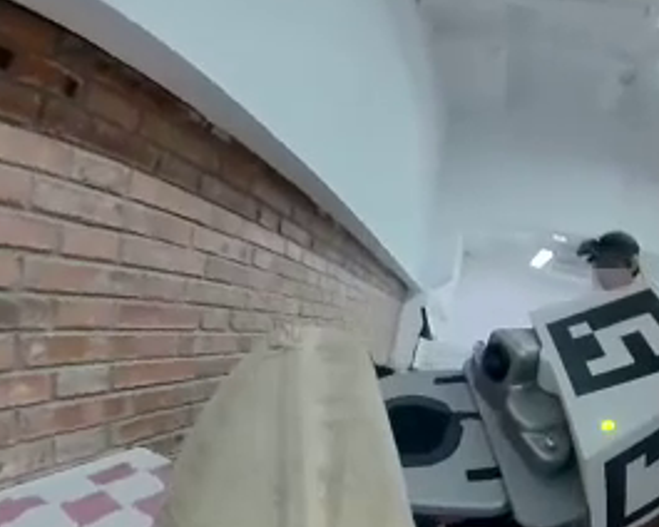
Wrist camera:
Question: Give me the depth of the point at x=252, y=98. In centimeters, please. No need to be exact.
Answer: 71 centimeters

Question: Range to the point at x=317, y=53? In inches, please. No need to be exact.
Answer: 37 inches

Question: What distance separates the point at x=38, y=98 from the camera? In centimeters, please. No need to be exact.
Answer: 45 centimeters

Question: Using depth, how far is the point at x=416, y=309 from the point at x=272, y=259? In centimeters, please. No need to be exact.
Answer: 214 centimeters

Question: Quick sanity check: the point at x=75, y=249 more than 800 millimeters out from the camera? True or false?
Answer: False

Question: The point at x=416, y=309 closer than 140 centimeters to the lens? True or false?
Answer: False

